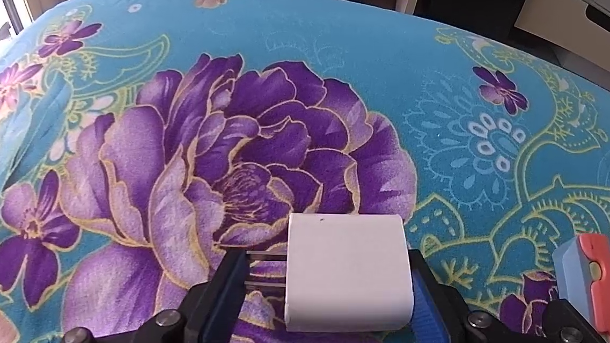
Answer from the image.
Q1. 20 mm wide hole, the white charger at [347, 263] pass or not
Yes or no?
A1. No

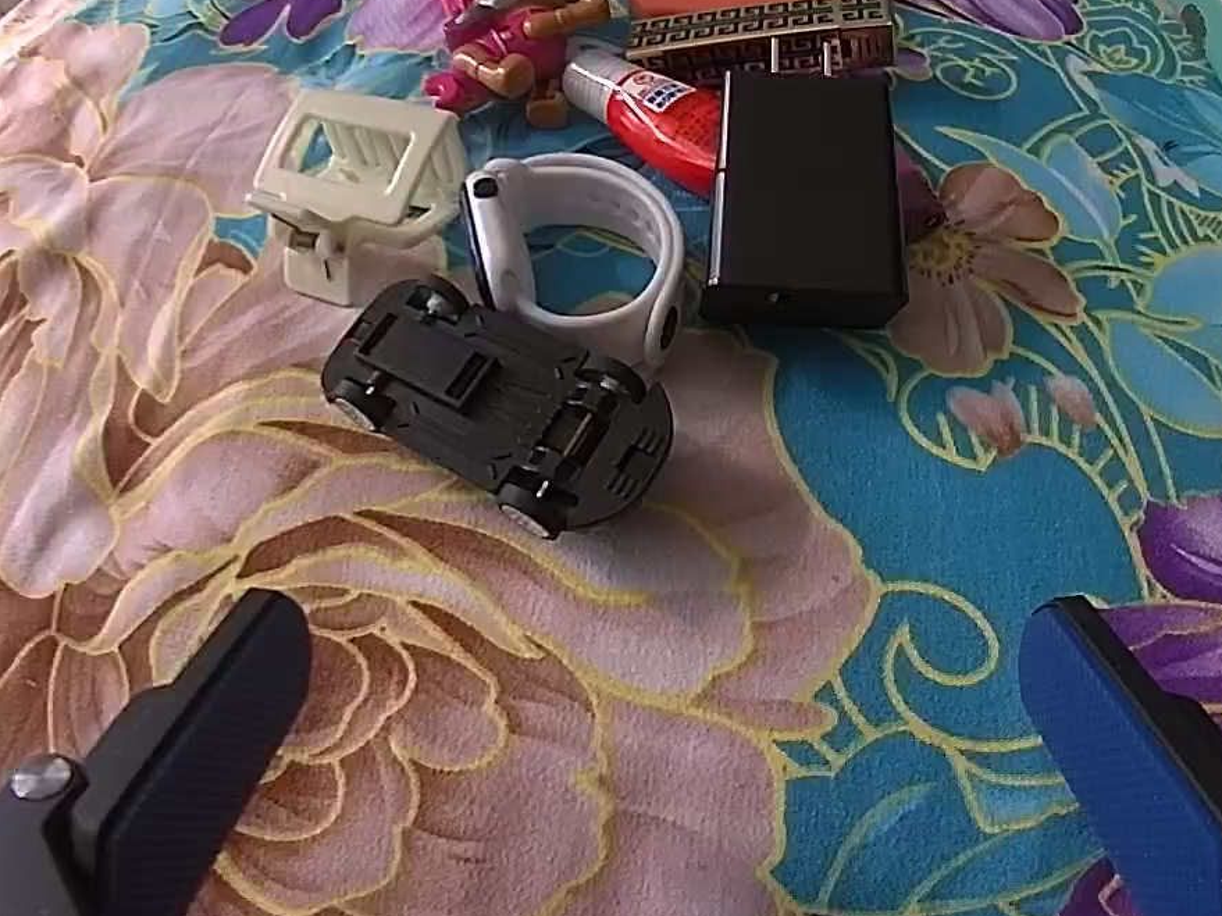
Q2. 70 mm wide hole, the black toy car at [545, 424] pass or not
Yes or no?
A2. Yes

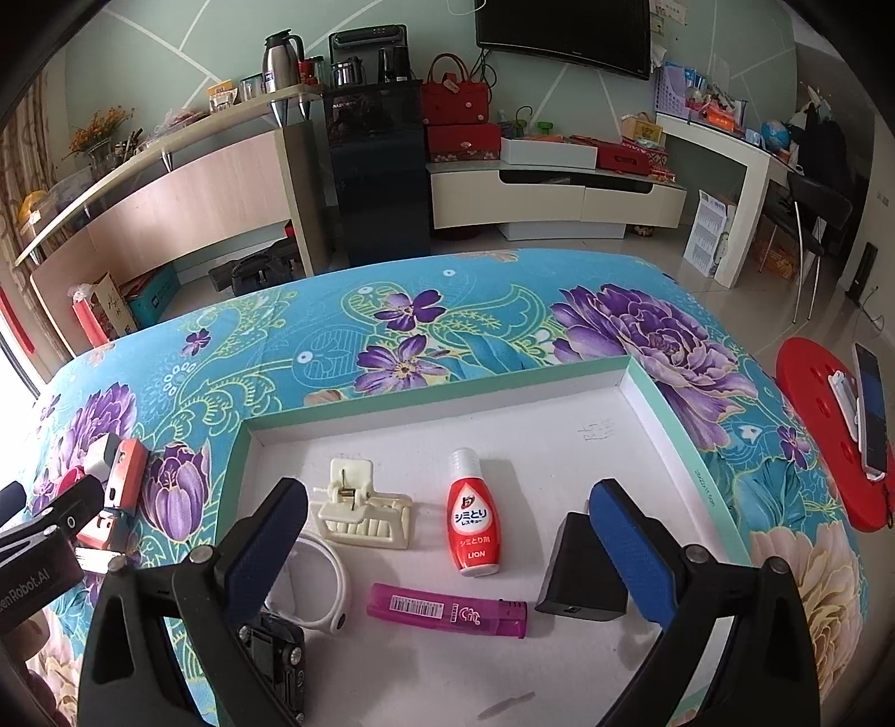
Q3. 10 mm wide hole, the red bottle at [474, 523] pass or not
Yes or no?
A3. No

